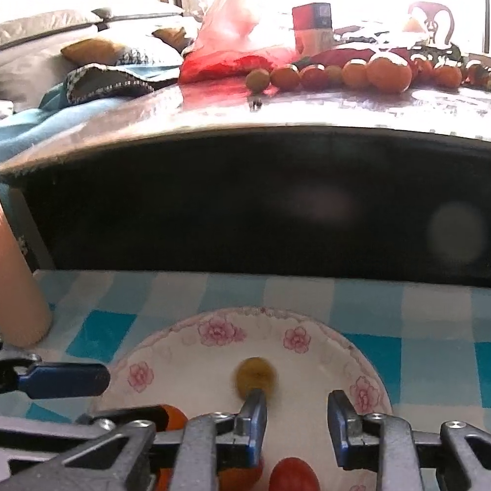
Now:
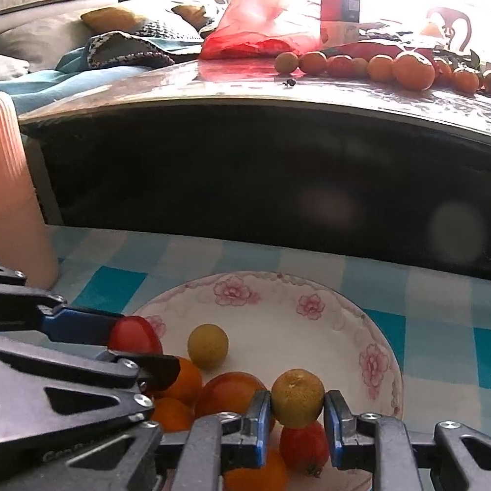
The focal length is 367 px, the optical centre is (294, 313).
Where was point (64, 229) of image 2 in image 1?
[53, 274]
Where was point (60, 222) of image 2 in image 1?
[51, 265]
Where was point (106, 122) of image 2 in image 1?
[78, 166]
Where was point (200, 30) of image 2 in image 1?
[182, 52]
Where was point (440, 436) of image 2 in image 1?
on the gripper
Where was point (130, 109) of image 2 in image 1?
[101, 151]
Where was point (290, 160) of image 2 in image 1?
[264, 187]
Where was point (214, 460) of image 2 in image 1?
on the gripper
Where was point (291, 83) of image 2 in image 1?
[258, 104]
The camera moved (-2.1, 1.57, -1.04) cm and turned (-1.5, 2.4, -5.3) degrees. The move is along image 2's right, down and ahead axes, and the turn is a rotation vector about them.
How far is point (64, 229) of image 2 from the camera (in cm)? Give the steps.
Match in image 1: (53, 274)
Lens distortion: too large to triangulate
Depth: about 37.0 cm
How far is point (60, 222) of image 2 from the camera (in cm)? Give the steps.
Match in image 1: (51, 265)
Lens distortion: too large to triangulate
Depth: about 37.3 cm
